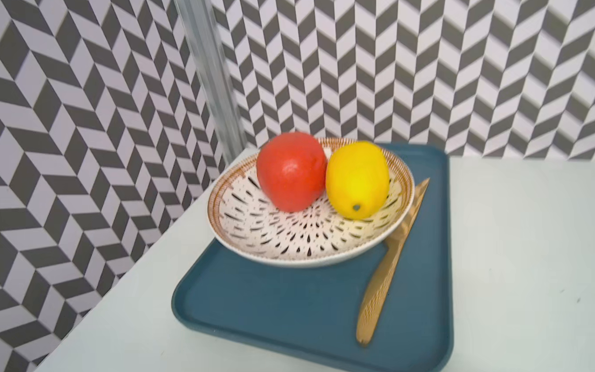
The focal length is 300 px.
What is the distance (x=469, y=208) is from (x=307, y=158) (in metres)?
0.187

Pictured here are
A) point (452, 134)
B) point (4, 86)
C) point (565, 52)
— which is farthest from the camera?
point (452, 134)

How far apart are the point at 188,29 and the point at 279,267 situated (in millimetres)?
333

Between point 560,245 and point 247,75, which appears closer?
point 560,245

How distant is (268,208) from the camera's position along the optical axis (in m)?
0.334

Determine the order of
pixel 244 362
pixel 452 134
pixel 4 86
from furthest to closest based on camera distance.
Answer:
pixel 452 134 > pixel 4 86 > pixel 244 362

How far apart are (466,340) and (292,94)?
1.211 ft

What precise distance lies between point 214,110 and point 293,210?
0.242m

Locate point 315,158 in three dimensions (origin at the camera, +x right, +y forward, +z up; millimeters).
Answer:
(18, 307, 24)

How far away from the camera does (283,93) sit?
46.5cm

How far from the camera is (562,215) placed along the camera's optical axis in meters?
0.298

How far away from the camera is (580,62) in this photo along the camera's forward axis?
0.348m

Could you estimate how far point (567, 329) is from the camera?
19.7 centimetres

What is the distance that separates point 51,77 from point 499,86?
1.582ft

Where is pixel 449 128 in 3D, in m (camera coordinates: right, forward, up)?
(0.208, 0.421, 0.072)

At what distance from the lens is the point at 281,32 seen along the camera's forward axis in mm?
418

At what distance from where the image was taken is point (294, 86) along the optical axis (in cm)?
45.5

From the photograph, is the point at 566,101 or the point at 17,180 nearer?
the point at 17,180

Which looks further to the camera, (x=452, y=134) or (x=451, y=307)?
(x=452, y=134)

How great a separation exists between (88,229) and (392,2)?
0.412 meters

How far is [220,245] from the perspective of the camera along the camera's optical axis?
0.308 metres

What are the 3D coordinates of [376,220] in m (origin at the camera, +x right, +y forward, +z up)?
(0.072, 0.272, -0.031)

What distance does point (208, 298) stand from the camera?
25.1cm
